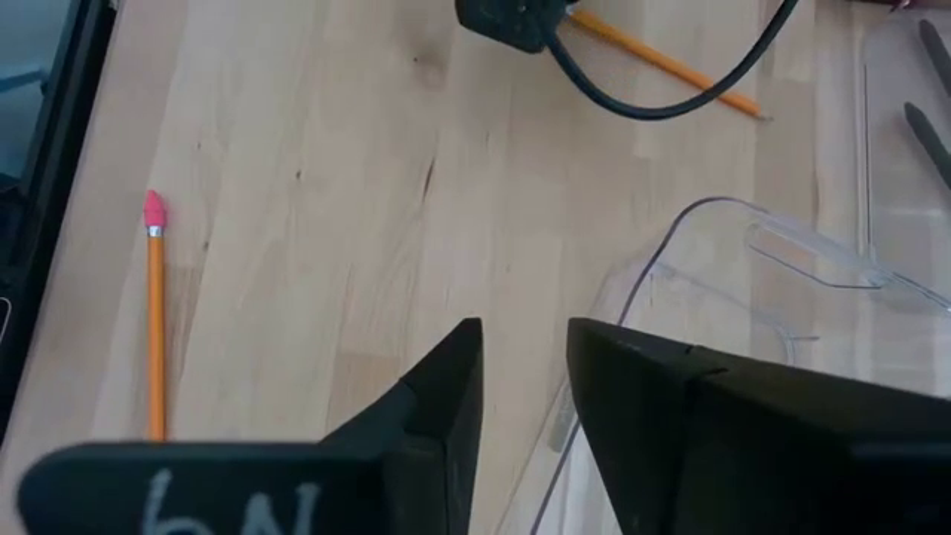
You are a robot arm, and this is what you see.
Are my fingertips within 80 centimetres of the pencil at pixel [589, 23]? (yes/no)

yes

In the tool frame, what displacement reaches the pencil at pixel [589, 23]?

7.5 centimetres right, then 10.0 centimetres up, then 30.9 centimetres forward

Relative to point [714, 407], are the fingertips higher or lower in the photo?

higher

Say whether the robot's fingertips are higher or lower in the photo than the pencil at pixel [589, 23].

lower

